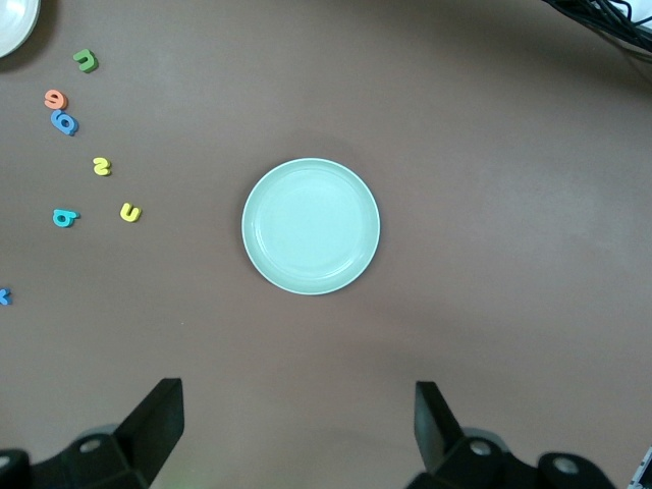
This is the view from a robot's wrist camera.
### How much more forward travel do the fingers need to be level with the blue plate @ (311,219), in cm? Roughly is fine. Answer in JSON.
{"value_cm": 43}

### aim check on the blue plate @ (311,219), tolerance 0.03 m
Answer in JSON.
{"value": false}

